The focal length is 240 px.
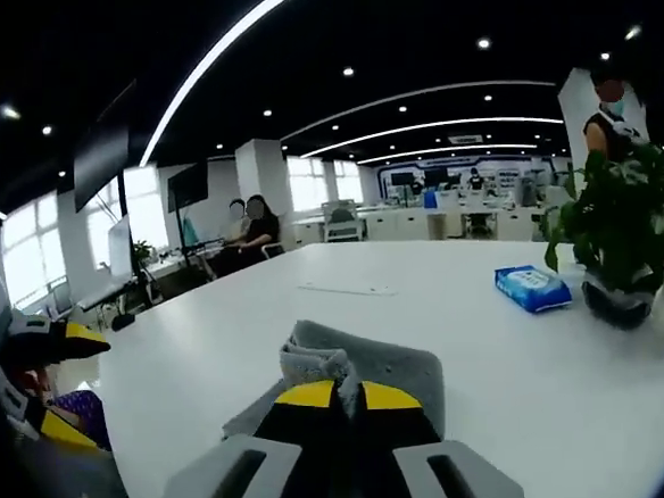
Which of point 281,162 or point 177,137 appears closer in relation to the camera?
point 177,137

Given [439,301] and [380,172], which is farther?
[380,172]

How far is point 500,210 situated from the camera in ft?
6.747

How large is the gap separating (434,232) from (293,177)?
375.7 cm

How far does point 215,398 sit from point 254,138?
489.5cm

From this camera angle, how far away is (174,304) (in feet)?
2.218

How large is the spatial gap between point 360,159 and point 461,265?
5936 millimetres

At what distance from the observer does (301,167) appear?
5715 mm

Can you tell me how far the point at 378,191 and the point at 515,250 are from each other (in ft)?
18.902

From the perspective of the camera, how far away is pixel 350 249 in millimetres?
1085

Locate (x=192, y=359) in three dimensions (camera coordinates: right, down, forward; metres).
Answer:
(-0.250, 0.189, 0.340)

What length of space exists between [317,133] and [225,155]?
207.9cm

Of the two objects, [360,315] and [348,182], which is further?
[348,182]

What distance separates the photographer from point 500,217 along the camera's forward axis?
2050mm

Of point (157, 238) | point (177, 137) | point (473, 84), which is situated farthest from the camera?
point (157, 238)

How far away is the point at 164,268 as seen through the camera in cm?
178.9

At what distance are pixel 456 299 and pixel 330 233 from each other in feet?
8.698

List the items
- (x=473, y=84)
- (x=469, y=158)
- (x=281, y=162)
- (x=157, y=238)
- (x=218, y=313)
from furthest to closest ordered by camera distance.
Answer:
(x=469, y=158) > (x=281, y=162) > (x=157, y=238) > (x=473, y=84) > (x=218, y=313)

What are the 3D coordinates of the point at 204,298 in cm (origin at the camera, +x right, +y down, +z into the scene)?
(-41.7, 15.2, 69.0)

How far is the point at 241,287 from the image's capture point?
0.755m

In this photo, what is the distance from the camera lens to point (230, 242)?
2791 mm

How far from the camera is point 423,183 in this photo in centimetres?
537.5

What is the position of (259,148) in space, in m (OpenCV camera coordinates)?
(-1.352, -1.896, 4.076)
